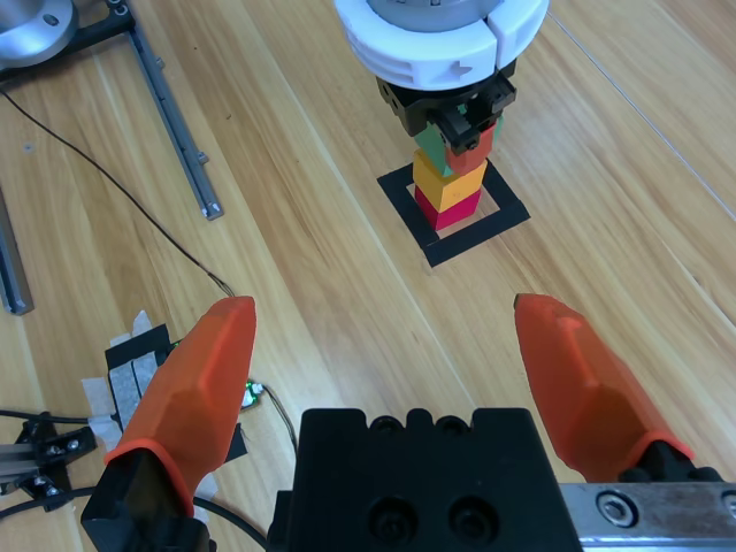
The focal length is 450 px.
nearer the camera? point column 419, row 511 or point column 137, row 254
Use a full sentence. For point column 419, row 511 versus point column 137, row 254, closer to the camera is point column 419, row 511.
nearer the camera? point column 666, row 395 or the metal rail located at column 174, row 115
Use a full sentence. For point column 666, row 395 versus the metal rail located at column 174, row 115, closer to the camera is point column 666, row 395.
nearer the camera? point column 36, row 453 or point column 204, row 198
Use a full sentence. For point column 36, row 453 versus point column 204, row 198, closer to the camera is point column 36, row 453.
